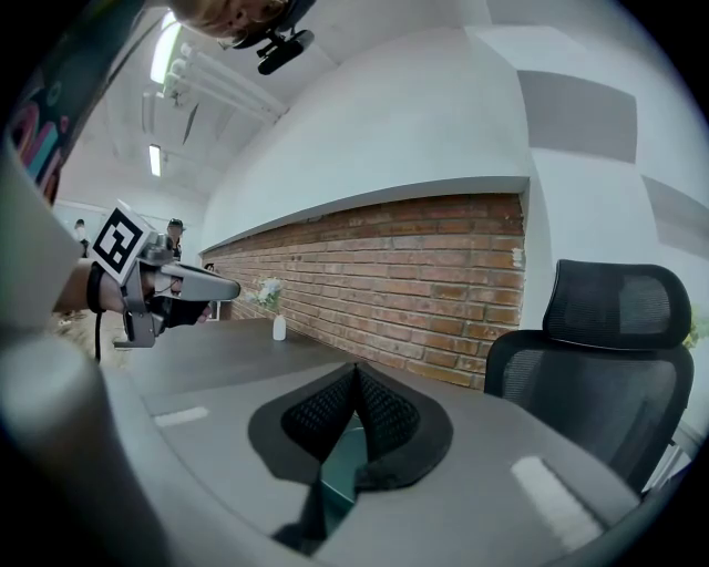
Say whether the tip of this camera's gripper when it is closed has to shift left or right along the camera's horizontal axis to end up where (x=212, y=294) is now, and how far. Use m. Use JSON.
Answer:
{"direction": "left", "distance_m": 0.165}

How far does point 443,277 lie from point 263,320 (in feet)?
3.56

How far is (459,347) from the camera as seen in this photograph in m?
0.47

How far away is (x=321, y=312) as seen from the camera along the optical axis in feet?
2.70

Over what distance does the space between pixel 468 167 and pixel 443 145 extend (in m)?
0.12

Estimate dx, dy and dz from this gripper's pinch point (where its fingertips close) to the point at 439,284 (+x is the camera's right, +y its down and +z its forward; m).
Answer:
(0.290, -0.037, 0.428)

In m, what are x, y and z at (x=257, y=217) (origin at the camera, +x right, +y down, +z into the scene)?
(-0.726, -0.457, 1.088)

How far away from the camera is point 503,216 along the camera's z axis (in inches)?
16.67

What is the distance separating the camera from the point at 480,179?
37.6 centimetres

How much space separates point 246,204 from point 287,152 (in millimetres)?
639

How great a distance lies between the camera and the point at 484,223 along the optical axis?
460mm

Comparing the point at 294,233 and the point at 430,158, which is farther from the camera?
the point at 294,233

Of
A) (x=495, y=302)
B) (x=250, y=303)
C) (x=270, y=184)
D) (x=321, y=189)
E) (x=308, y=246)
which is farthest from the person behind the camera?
(x=250, y=303)

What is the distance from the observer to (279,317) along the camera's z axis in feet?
2.50

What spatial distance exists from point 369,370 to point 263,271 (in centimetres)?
135.2

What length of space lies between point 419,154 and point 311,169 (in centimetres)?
56.4

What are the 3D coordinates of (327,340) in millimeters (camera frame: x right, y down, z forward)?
(-141, 301, 788)

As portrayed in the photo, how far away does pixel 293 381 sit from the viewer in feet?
1.45

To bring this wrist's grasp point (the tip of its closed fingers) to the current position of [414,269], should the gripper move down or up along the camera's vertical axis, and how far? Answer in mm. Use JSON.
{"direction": "up", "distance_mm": 89}

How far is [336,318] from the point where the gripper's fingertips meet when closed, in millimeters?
681

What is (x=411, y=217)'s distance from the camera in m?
0.61

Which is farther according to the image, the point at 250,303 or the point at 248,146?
the point at 248,146

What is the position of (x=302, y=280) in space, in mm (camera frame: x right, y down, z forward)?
(-303, 7, 927)

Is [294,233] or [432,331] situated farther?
[294,233]

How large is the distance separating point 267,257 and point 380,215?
948 millimetres

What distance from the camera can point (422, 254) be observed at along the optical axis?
22.63 inches

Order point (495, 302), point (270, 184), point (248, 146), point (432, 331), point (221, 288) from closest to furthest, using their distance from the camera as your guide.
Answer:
1. point (221, 288)
2. point (495, 302)
3. point (432, 331)
4. point (270, 184)
5. point (248, 146)
